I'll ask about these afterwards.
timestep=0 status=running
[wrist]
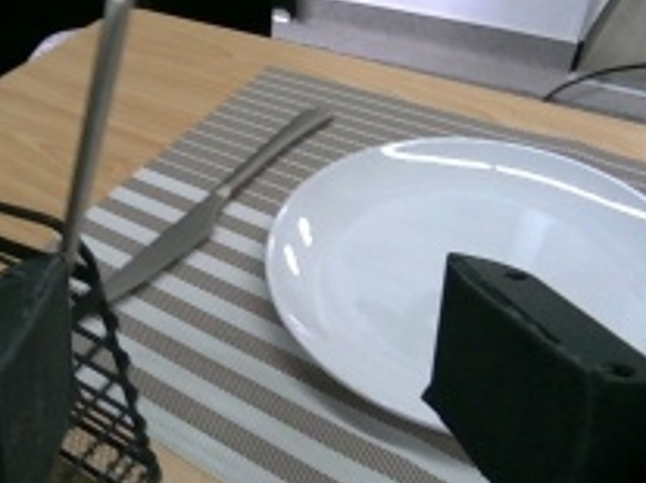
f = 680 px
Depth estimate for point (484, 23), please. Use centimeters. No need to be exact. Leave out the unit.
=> 183
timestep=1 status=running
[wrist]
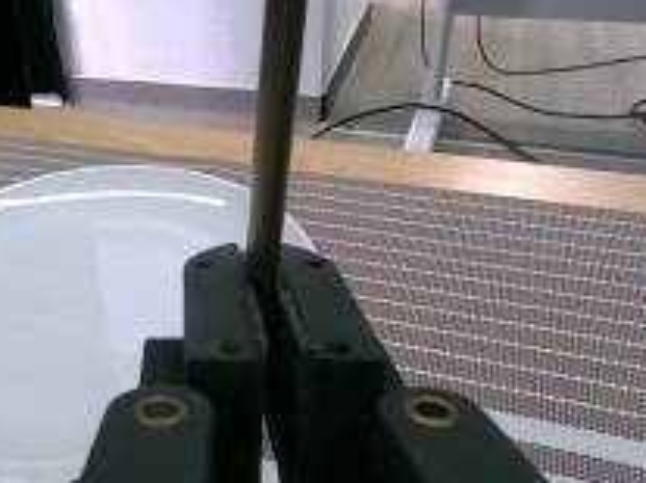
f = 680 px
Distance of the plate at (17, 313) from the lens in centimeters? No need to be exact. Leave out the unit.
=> 28
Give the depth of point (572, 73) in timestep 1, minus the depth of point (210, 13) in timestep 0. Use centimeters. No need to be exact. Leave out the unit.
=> 60
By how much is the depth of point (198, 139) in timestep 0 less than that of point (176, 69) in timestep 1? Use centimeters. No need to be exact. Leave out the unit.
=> 140
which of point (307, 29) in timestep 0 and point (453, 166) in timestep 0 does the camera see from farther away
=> point (307, 29) in timestep 0
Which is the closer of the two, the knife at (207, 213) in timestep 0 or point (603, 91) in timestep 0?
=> knife at (207, 213) in timestep 0
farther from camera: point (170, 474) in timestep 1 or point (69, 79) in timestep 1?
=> point (69, 79) in timestep 1
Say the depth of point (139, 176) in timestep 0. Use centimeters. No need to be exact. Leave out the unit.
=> 42
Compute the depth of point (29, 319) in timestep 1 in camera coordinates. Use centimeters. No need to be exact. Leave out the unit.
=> 28
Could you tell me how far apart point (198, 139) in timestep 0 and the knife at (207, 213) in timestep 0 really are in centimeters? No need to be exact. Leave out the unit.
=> 9
